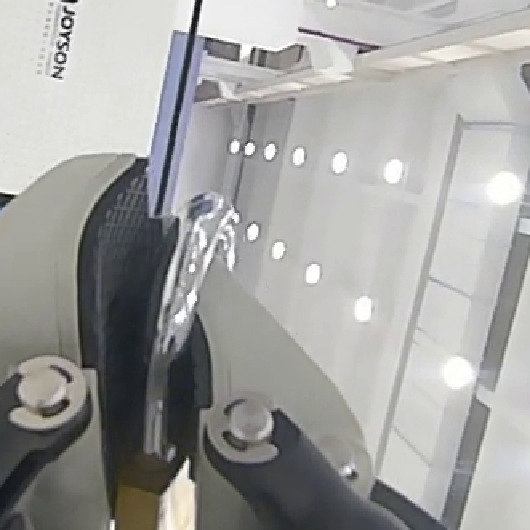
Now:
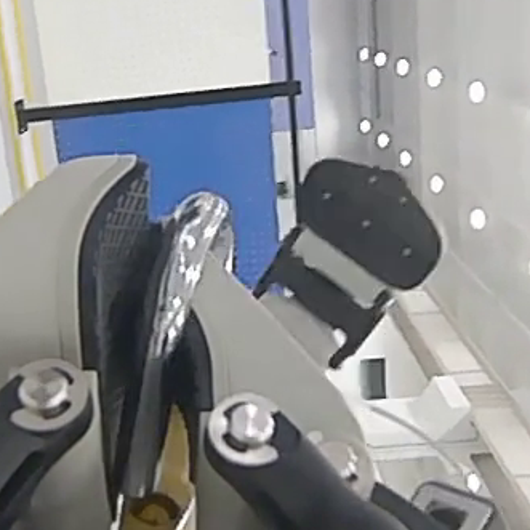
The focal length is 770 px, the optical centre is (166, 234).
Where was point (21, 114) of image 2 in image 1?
out of view
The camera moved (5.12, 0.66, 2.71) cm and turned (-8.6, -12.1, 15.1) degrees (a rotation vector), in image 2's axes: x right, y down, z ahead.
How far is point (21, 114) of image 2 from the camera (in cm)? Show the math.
Match in image 1: out of view, so can't triangulate
Depth by eye ~ 334.0 cm
